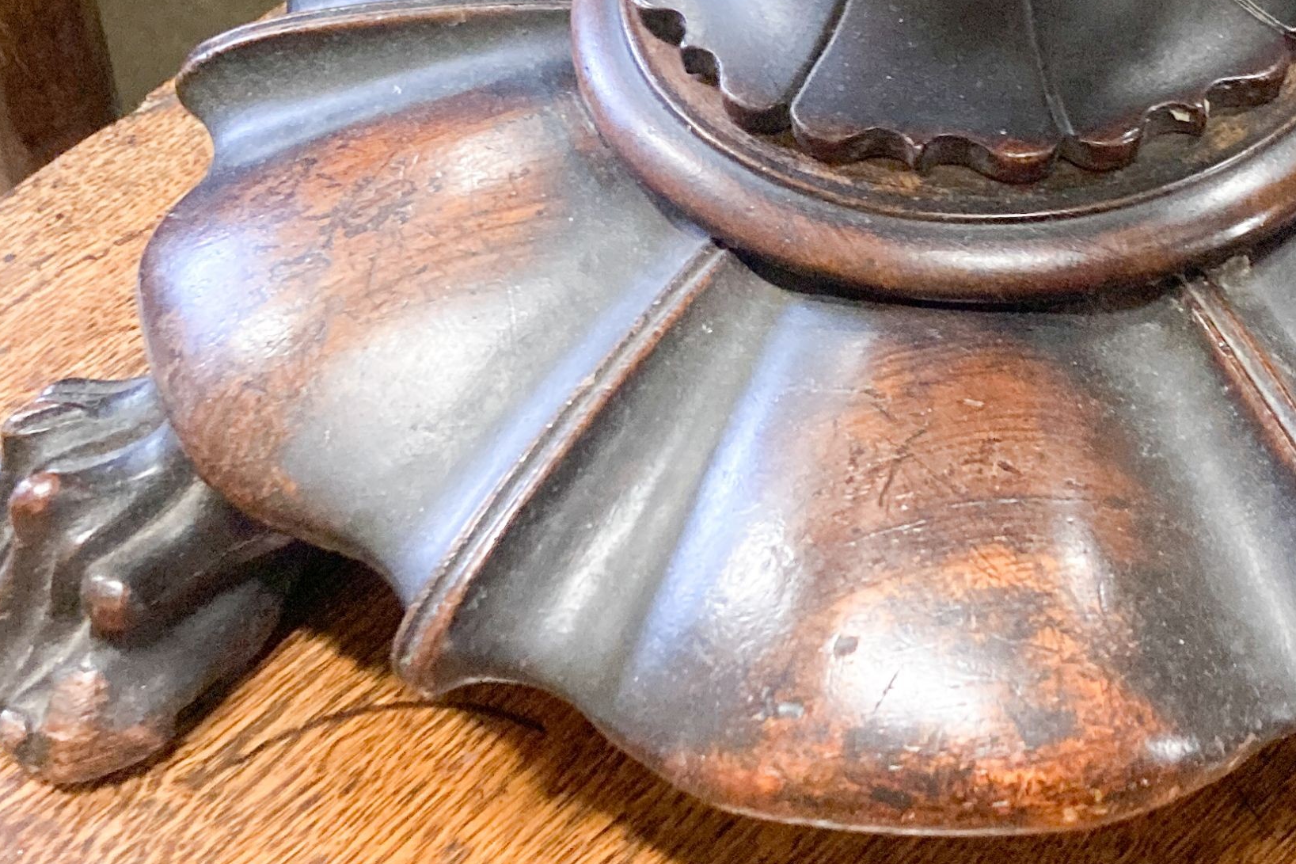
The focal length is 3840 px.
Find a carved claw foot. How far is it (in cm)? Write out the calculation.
Location: (95, 584)
Edges: (57, 783), (133, 381)
Size in pixels = sqrt((133 - 57)^2 + (783 - 381)^2) = 409 px
Real size ≈ 8.9 cm
Depth = focal length * real size / size in pixels = 3840 * 8.9 / 409 = 83.6 cm
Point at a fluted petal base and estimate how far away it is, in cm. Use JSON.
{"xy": [956, 438], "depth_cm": 75.1}
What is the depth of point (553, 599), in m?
0.763
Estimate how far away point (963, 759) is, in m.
0.719
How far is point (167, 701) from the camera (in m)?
0.835
